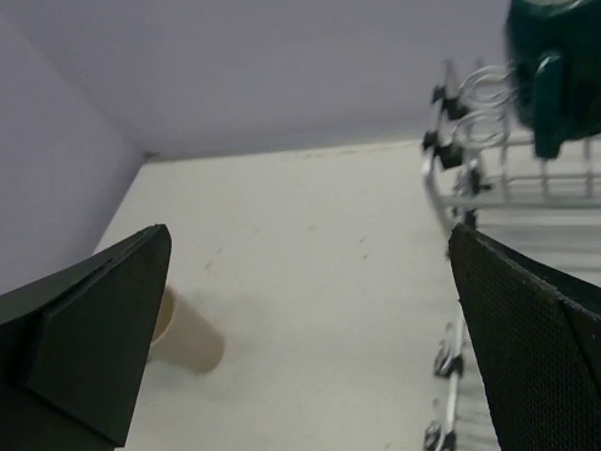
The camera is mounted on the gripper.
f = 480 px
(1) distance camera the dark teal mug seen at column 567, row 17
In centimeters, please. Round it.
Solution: 29
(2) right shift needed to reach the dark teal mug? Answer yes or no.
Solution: yes
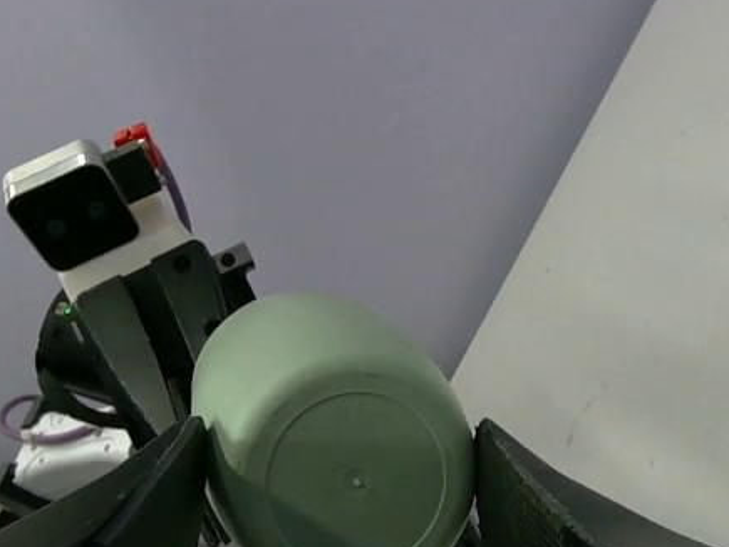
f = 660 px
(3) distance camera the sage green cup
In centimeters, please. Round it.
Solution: 13
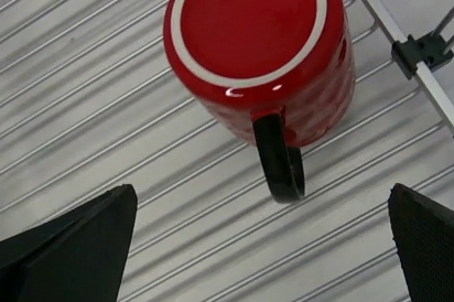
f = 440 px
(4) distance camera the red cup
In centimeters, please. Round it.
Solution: 18
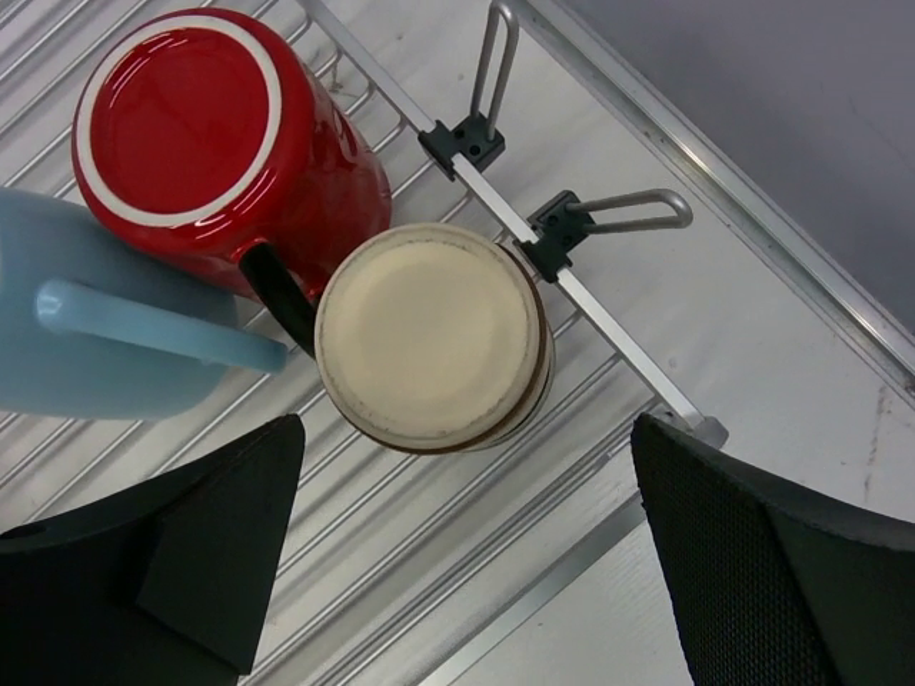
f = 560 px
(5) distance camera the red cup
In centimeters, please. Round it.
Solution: 17
